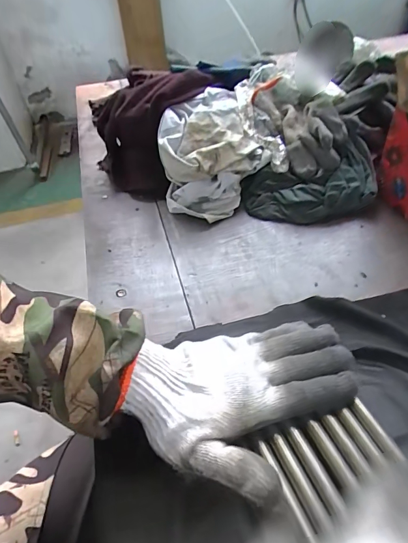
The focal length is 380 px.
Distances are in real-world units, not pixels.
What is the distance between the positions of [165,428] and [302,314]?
0.622 ft

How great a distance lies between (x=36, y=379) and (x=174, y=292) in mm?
197

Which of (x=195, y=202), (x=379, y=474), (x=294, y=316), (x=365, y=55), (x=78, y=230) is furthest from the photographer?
(x=78, y=230)

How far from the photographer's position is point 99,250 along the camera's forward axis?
480 mm

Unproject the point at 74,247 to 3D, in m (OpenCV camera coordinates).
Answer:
(-0.556, -0.105, 1.614)

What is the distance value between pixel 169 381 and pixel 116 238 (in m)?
0.26

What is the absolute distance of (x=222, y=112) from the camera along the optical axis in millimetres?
547

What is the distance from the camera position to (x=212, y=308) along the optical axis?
0.40 meters

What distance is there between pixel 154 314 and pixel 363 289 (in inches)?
9.08

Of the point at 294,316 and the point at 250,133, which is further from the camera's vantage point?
the point at 250,133

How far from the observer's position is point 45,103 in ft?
6.66

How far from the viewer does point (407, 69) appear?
436mm

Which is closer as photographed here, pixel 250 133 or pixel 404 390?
pixel 404 390

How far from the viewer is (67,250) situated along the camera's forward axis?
1629 mm

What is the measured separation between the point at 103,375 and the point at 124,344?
2.4cm

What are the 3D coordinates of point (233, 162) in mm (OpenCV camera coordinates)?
(41, -150, 515)

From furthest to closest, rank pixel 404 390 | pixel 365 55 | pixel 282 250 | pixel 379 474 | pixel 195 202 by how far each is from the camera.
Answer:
pixel 365 55 > pixel 195 202 > pixel 282 250 > pixel 404 390 > pixel 379 474

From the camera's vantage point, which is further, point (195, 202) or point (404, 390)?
point (195, 202)

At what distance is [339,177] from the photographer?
50.5cm

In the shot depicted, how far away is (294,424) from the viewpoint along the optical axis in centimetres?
30.0

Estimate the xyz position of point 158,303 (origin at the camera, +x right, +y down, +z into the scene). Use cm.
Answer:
(-5.0, 3.5, 41.2)

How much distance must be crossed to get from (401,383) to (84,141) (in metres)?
0.62

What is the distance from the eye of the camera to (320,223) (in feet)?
1.60
